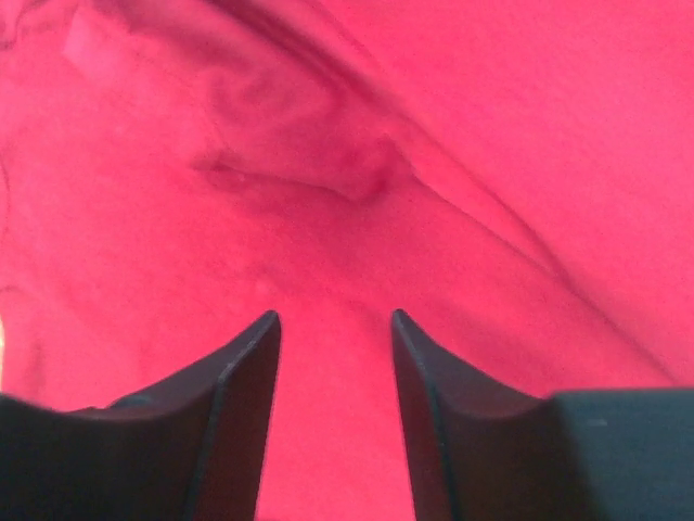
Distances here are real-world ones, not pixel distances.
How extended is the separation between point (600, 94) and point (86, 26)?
26.2cm

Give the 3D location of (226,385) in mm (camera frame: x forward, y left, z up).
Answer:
(86, 25, -25)

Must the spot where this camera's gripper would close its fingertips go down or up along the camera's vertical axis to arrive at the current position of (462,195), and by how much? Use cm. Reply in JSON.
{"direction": "up", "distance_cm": 5.0}

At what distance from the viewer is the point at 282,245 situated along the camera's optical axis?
22.7cm

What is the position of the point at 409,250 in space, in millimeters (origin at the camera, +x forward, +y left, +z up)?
(209, -29, 7)

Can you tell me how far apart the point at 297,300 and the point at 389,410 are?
75 millimetres

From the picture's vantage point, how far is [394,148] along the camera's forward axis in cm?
19.8

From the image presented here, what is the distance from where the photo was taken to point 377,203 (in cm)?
21.0

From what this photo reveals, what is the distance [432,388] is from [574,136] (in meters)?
0.148

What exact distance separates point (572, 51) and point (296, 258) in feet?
0.510

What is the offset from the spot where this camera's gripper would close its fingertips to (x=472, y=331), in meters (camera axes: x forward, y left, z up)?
(0.057, -0.064, -0.013)

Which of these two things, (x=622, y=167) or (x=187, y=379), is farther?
(x=622, y=167)

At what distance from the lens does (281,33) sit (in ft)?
0.654

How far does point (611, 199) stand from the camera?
0.179 meters

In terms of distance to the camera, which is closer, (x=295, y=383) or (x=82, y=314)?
(x=295, y=383)

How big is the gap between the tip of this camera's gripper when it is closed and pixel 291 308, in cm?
8.6

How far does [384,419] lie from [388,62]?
0.176m

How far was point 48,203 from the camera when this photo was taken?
0.266 m

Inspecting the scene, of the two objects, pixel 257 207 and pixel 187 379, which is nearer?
pixel 187 379

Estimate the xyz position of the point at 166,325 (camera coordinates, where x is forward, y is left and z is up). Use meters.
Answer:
(0.254, 0.109, -0.037)

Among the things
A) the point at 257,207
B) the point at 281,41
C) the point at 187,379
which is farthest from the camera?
the point at 257,207

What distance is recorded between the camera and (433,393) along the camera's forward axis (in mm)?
79

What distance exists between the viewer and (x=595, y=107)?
0.176 metres

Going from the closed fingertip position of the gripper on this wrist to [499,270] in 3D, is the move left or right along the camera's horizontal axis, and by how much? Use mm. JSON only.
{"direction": "right", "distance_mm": 75}

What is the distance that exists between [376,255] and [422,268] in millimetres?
23

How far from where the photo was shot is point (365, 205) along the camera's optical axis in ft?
0.694

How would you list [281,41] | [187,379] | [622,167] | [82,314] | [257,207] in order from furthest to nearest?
[82,314] > [257,207] > [281,41] > [622,167] > [187,379]
